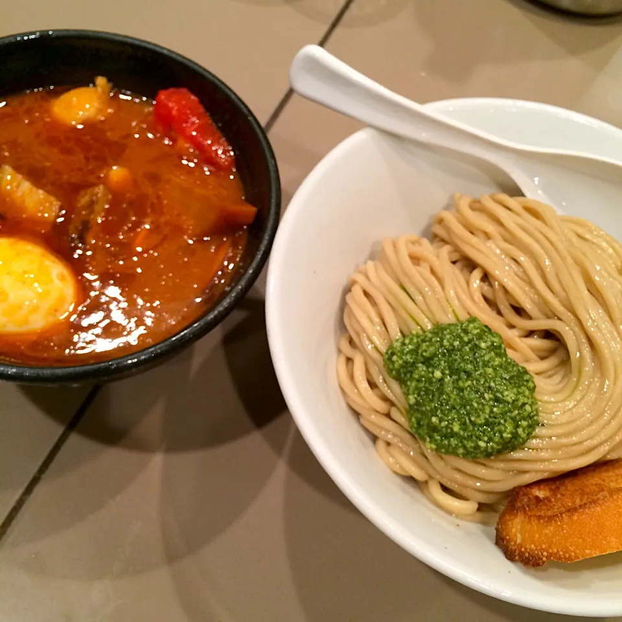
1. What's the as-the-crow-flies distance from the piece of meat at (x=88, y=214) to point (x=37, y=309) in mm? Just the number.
43
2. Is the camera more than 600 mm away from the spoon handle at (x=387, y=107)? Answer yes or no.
No
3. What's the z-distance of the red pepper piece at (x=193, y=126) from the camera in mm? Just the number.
368
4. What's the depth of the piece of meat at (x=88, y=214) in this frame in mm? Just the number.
343
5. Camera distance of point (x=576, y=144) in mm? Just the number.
376
